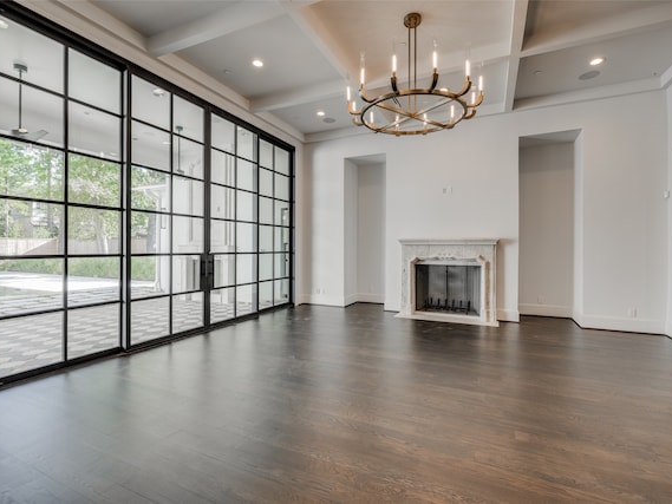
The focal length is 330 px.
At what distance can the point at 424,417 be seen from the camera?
7.84 feet

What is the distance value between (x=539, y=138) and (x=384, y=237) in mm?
3385

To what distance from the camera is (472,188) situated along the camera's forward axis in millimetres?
5775

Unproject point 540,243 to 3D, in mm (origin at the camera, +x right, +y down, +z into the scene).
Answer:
(3759, -156, 5908)

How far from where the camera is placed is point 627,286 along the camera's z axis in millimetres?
4808

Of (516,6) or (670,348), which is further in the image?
(670,348)

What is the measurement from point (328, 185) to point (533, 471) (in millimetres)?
6071

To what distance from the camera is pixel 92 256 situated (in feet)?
12.1

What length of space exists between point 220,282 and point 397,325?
2.93 meters

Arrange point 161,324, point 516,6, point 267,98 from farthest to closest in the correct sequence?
point 267,98, point 161,324, point 516,6

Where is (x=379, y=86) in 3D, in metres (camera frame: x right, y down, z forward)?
(0.63, -2.38, 4.70)

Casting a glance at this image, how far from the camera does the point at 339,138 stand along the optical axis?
695 centimetres

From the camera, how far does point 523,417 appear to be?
236 centimetres

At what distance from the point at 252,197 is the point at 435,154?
348 centimetres

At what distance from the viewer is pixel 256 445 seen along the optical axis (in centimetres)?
208

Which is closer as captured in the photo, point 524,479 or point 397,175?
point 524,479

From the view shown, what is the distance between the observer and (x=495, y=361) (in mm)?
3542

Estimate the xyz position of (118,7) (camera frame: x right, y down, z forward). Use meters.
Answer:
(-2.22, -2.51, 3.46)

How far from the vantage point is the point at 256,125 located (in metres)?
6.02

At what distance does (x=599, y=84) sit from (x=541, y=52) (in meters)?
1.86

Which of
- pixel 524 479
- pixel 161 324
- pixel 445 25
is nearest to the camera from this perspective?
pixel 524 479

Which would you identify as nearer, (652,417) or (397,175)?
(652,417)

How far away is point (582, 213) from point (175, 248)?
6.13 m
